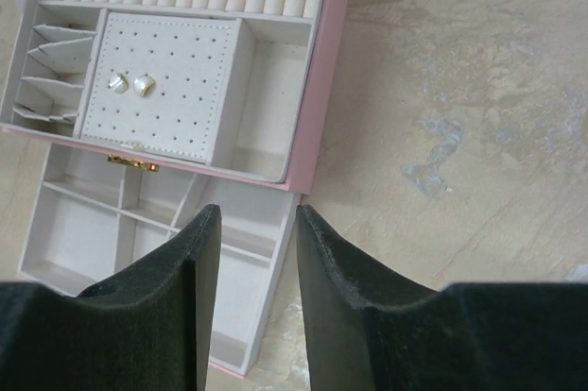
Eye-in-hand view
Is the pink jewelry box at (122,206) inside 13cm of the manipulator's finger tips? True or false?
false
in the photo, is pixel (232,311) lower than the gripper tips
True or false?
True.
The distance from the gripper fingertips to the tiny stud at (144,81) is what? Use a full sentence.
The distance separating the tiny stud at (144,81) from the fingertips is 0.165m.
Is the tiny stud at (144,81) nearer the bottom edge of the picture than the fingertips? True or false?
False.
